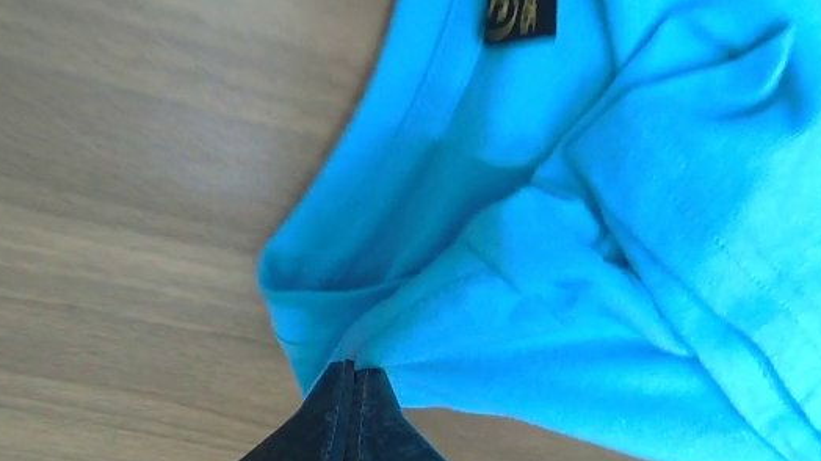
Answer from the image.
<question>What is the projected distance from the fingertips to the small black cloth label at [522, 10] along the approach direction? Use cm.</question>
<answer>Estimated 6.0 centimetres.</answer>
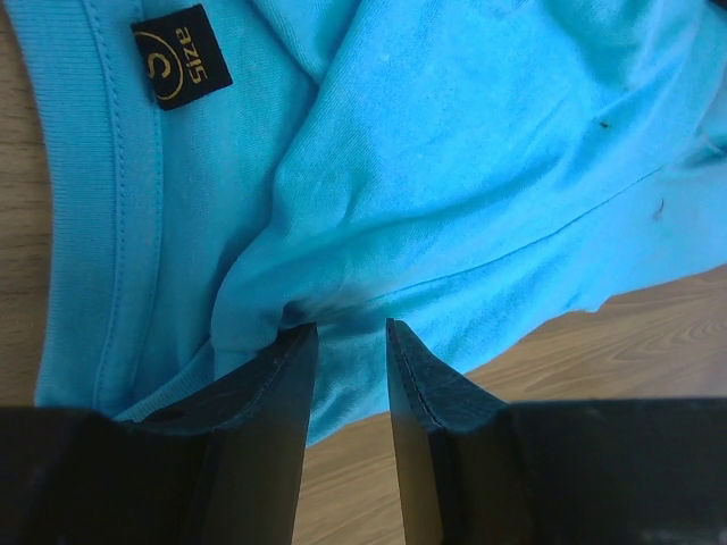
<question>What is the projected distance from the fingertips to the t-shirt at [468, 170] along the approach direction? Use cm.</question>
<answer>Estimated 3.7 centimetres.</answer>
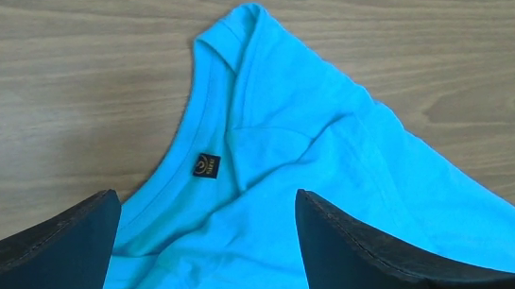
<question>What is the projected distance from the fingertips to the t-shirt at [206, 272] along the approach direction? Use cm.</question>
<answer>Estimated 1.8 centimetres.</answer>
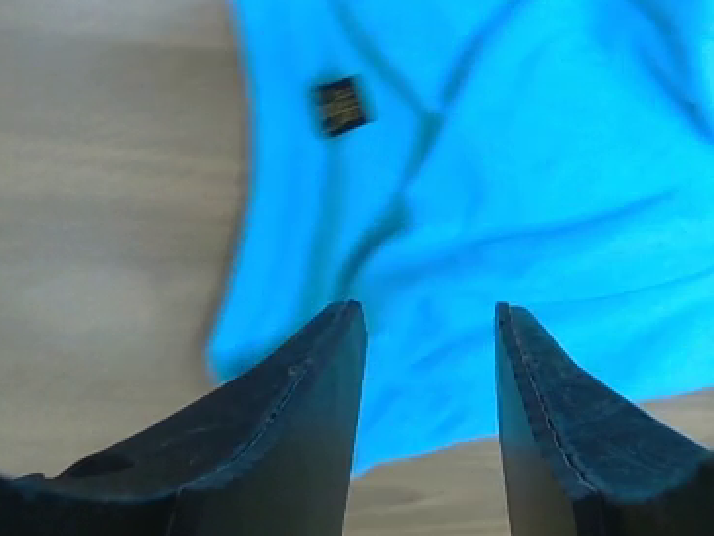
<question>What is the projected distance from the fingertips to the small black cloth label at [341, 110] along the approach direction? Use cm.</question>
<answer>Estimated 10.0 centimetres.</answer>
